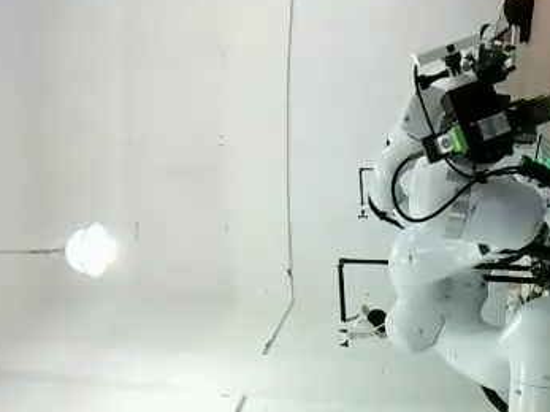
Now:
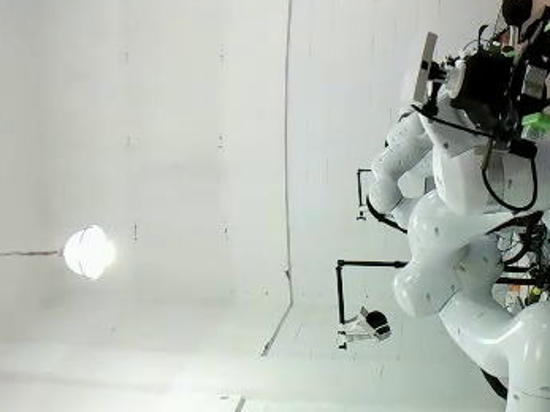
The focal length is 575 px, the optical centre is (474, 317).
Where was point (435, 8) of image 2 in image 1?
[436, 8]
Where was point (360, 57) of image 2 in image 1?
[361, 56]
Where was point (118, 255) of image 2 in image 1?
[119, 253]
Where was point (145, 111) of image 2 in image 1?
[146, 110]
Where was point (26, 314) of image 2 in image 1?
[27, 312]
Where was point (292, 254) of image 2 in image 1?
[293, 252]
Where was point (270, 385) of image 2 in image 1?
[271, 384]
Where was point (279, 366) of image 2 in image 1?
[281, 364]
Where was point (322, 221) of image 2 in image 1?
[323, 219]
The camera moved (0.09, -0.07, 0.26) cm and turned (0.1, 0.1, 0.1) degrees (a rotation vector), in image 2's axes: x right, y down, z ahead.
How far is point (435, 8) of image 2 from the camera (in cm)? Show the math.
Same point in image 1: (436, 8)
Lens distortion: too large to triangulate
Estimated depth ≈ 355.7 cm
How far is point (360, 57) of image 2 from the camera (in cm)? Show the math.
Same point in image 1: (361, 56)
Lens distortion: too large to triangulate
Estimated depth ≈ 364.1 cm
